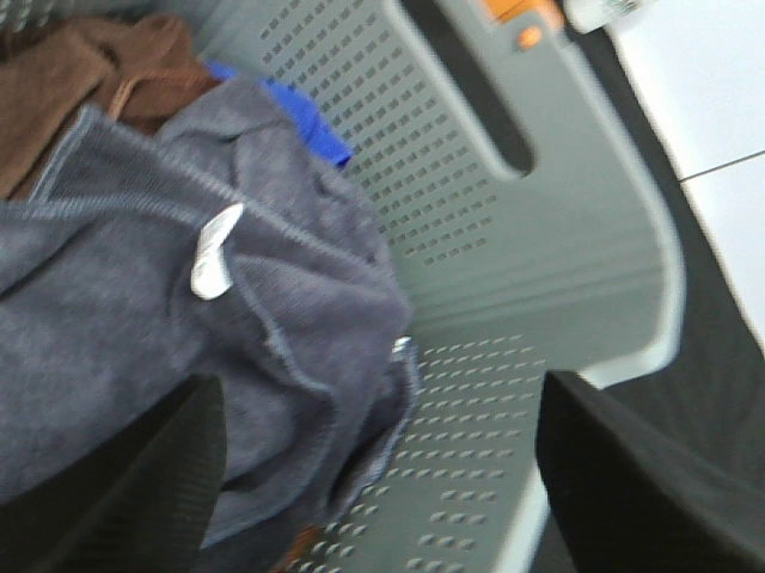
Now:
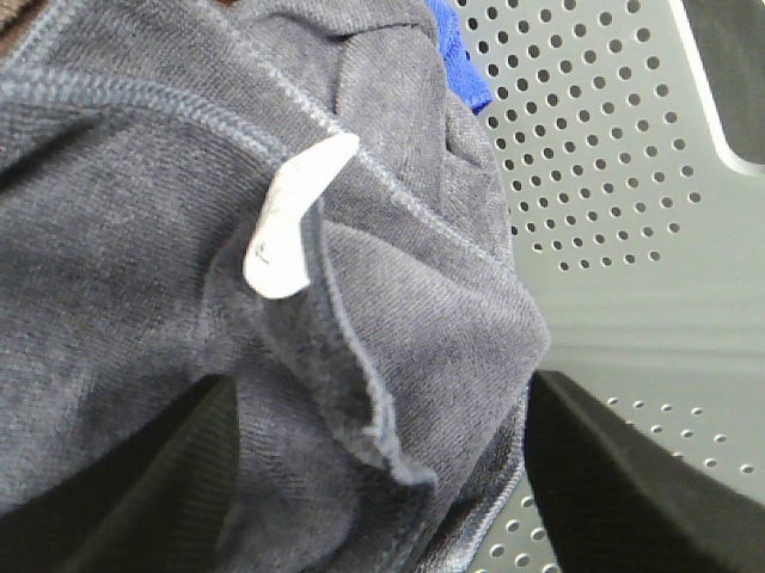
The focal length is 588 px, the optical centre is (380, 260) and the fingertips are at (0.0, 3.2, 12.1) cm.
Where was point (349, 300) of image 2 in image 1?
[266, 301]
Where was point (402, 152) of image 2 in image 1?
[287, 203]
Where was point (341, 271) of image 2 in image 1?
[258, 285]
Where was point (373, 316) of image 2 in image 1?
[284, 309]
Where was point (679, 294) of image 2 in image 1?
[500, 264]
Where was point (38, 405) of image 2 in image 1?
[82, 392]
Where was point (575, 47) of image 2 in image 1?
[395, 113]
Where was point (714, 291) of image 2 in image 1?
[519, 258]
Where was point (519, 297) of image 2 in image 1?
[384, 285]
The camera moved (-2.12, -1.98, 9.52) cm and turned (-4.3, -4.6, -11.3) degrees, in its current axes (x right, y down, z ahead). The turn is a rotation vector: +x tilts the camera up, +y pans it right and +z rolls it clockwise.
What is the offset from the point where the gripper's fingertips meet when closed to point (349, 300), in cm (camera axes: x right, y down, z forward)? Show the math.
Match in image 1: (266, 301)
Lens distortion: small
Without the rotation = (266, 301) rotated by (4.3, 4.6, 11.3) degrees = (313, 239)
Disparity in y = 239 - 300 = -61 px
Pixels from centre = 239 - 260 = -21 px
Depth = (focal length × move down - pixels from centre × move ahead) / disparity = (588 × (-1.98) - (-21) × 9.52) / (-61) = (-1164.24 - (-199.92)) / (-61) = -964.32 / (-61) = 15.8 cm
Right of the camera = (x - centre x) × depth / focal length = (349 - 380) × 15.8 / 588 = -0.8 cm
Down from the camera = (y - centre y) × depth / focal length = (300 - 260) × 15.8 / 588 = 1.1 cm
From the fingertips = (right, down, depth) - fingertips = (-0.8, 1.1, 15.8) - (0.0, 3.2, 12.1) = (-0.8, -2.1, 3.7) cm
If I closed now, would that point be between the fingertips? no
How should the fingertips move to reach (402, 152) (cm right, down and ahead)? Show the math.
Match in image 1: (287, 203)
Lens distortion: small
Without the rotation = (287, 203) rotated by (4.3, 4.6, 11.3) degrees = (351, 146)
Disparity in x = 351 - 402 = -51 px
Pixels from centre = 351 - 380 = -29 px
Depth = (focal length × move right - pixels from centre × move ahead) / disparity = (588 × (-2.12) - (-29) × 9.52) / (-51) = (-1246.56 - (-276.08)) / (-51) = -970.48 / (-51) = 19.0 cm
Right of the camera = (x - centre x) × depth / focal length = (402 - 380) × 19.0 / 588 = 0.7 cm
Down from the camera = (y - centre y) × depth / focal length = (152 - 260) × 19.0 / 588 = -3.5 cm
From the fingertips = (right, down, depth) - fingertips = (0.7, -3.5, 19.0) - (0.0, 3.2, 12.1) = (0.7, -6.7, 6.9) cm
If I closed now, would that point be between the fingertips? no
